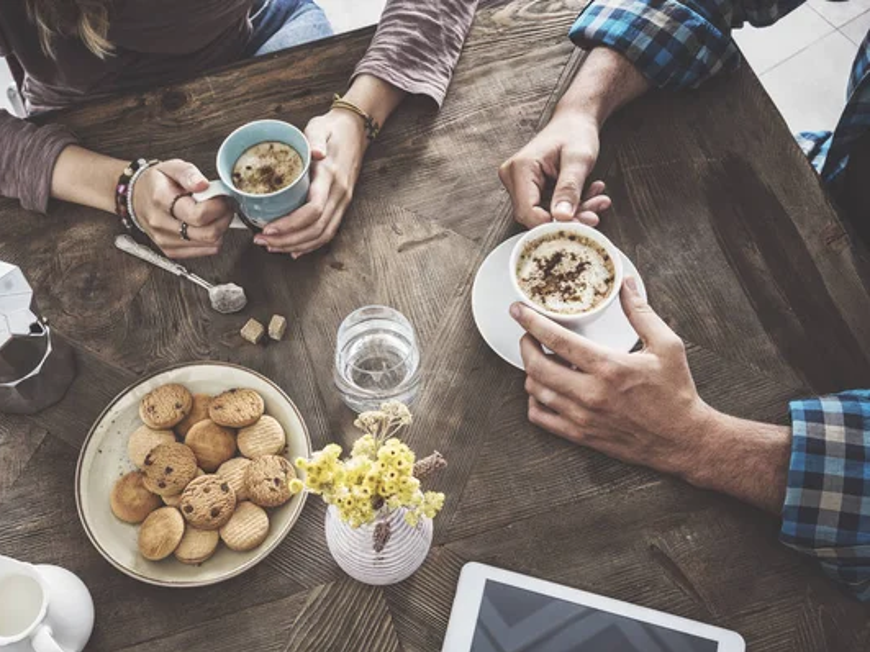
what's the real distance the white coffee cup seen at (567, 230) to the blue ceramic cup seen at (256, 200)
0.272 meters
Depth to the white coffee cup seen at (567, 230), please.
0.893 meters
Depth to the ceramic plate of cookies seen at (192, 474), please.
0.849 meters
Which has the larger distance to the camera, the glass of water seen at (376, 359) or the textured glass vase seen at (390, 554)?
The glass of water
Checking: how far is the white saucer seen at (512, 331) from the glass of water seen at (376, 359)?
0.125 meters
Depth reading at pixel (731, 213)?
0.953 meters
